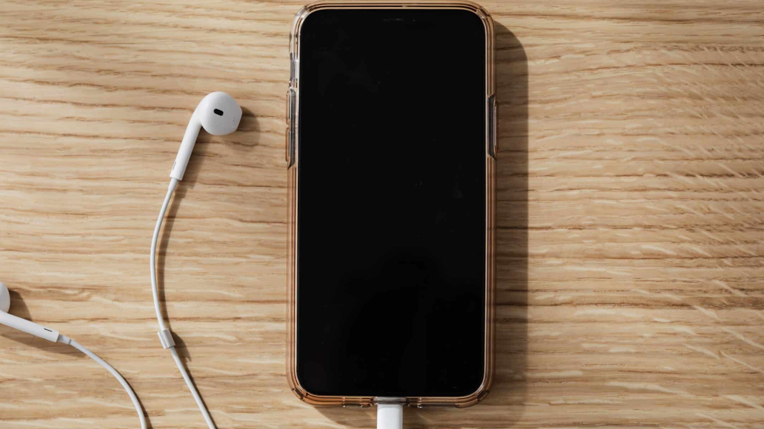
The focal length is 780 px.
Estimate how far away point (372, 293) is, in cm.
28.3
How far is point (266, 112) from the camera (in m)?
0.292
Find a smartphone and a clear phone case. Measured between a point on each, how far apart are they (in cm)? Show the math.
Smartphone: at (392, 203), depth ≈ 28.3 cm
Clear phone case: at (488, 203), depth ≈ 28.2 cm
Difference across the image ≈ 3.5 cm
Depth difference = 28.3 - 28.2 = 0.1 cm
Total distance = √(difference across the image² + depth difference²) = √(3.5² + 0.1²) = 3.5 cm
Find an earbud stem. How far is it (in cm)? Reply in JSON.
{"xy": [23, 325], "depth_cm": 28.4}
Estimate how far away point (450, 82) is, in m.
0.283
